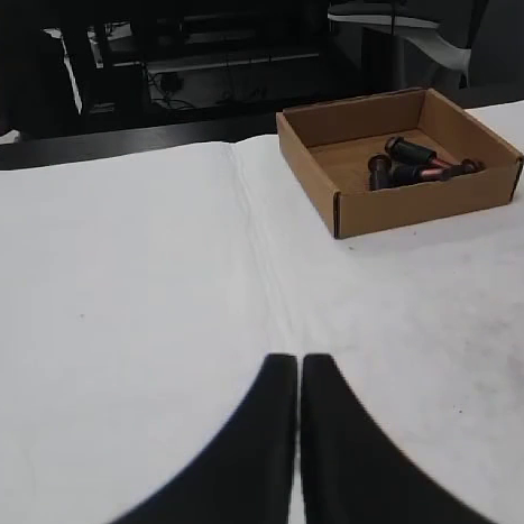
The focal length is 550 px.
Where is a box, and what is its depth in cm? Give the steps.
Location: (426, 200)
Endpoints: (296, 177), (504, 140)
Apparent size = √((504 - 296)² + (177 - 140)²) = 211 px
True size ≈ 16.7 cm
Distance from the camera = focal length × true size / apparent size = 550 × 16.7 / 211 = 43.5 cm
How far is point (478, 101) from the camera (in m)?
0.61
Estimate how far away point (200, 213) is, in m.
0.44
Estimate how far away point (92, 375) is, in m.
0.31
